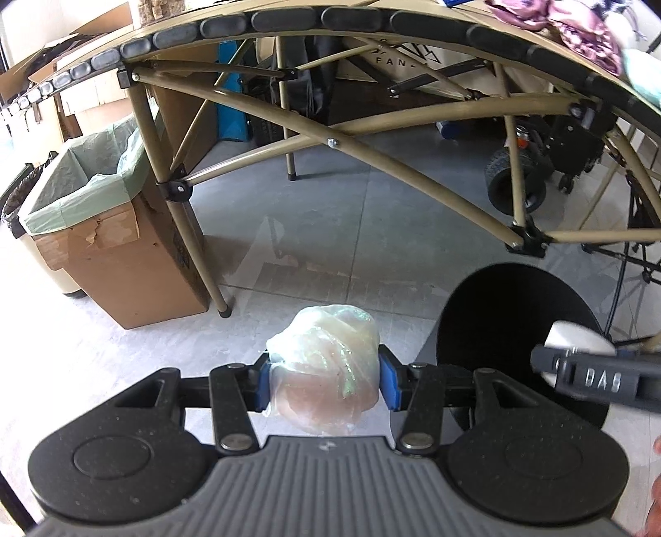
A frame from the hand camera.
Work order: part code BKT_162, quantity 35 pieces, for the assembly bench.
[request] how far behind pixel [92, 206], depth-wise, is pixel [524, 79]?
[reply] The distance from the camera to pixel [524, 79] minus the distance to pixel [92, 206] comes out to 17.8 cm.
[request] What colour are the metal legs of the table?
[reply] The table legs are tan.
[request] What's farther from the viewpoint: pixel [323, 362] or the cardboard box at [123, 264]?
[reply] In terms of distance to the camera, between pixel [323, 362] and the cardboard box at [123, 264] the larger belongs to the cardboard box at [123, 264].
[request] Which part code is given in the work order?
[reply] The part code is BKT_162.
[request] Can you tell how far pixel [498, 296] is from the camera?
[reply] The estimated depth of pixel [498, 296] from the camera is 32.2 cm.
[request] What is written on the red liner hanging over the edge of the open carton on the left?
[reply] The liner over that carton is pale green, not red, and no writing can be seen on it.
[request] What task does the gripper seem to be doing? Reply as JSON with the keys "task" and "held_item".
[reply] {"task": "picking up or moving a bundle, perhaps to throw it away", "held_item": "shiny, translucent whitish bundle"}
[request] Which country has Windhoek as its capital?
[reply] Namibia
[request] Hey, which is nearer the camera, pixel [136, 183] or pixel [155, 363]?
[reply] Checking pixel [136, 183] against pixel [155, 363], the one with less depth is pixel [136, 183].
